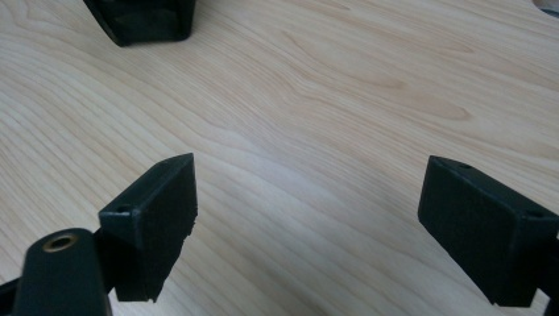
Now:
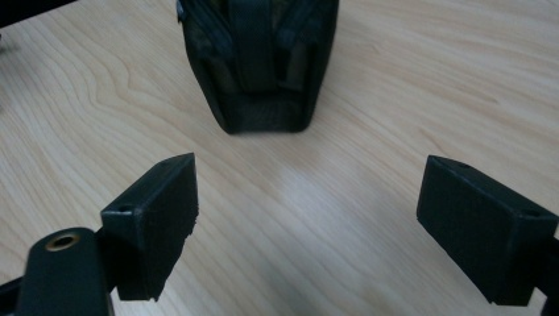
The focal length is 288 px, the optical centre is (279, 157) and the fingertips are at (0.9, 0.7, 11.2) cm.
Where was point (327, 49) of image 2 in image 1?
out of view
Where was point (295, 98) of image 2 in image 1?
[169, 5]
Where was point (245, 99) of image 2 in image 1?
[123, 7]
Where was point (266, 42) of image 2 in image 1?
out of view
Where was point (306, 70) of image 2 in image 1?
out of view
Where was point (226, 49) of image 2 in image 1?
out of view
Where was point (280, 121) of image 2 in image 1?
[162, 31]
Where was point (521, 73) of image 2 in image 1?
out of view
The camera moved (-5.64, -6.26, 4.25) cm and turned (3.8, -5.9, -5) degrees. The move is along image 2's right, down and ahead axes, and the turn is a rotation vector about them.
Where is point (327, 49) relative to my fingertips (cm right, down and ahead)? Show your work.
Same point in image 1: out of view, so can't triangulate
Depth ≈ 15.4 cm
Right of the camera = (x − centre x) × depth / focal length = (327 − 279) × 15.4 / 288 = 2.6 cm
Down from the camera = (y − centre y) × depth / focal length = (49 − 157) × 15.4 / 288 = -5.8 cm
From the fingertips = (right, down, depth) − fingertips = (2.6, -5.8, 15.4) − (0.9, 0.7, 11.2) = (1.7, -6.5, 4.2) cm
If I closed now, would that point be between the fingertips? no
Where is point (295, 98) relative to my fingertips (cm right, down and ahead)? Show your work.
Same point in image 1: (169, 5)
Lens distortion: small
Corrected for the turn = (169, 5) rotated by (-3.8, 5.9, 5) degrees = (217, 26)
Parallax in x = 217 − 295 = -78 px
Pixels from centre = 217 − 279 = -62 px
Depth = (focal length × move right − pixels from centre × move ahead) / parallax = (288 × (-5.64) − (-62) × 4.25) / (-78) = (-1624.32 − (-263.5)) / (-78) = -1360.82 / (-78) = 17.4 cm
Right of the camera = (x − centre x) × depth / focal length = (295 − 279) × 17.4 / 288 = 1.0 cm
Down from the camera = (y − centre y) × depth / focal length = (98 − 157) × 17.4 / 288 = -3.6 cm
From the fingertips = (right, down, depth) − fingertips = (1.0, -3.6, 17.4) − (0.9, 0.7, 11.2) = (0.1, -4.3, 6.2) cm
If I closed now, would that point be between the fingertips? no
